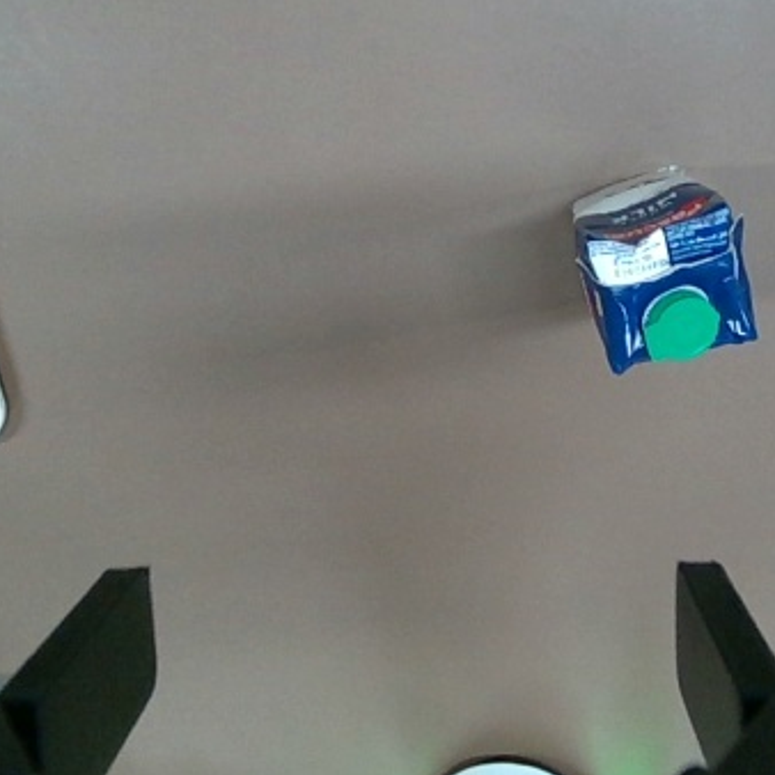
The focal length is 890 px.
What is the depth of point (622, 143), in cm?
58.1
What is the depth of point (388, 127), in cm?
59.5
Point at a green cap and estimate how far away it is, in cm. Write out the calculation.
Pixel: (684, 322)
Edges: (644, 327), (722, 320)
Span in pixels = sqrt((722 - 644)^2 + (327 - 320)^2) = 78 px
Actual span ≈ 3.5 cm
Depth = focal length * actual span / span in pixels = 890 * 3.5 / 78 = 39.9 cm
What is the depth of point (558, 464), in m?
0.64
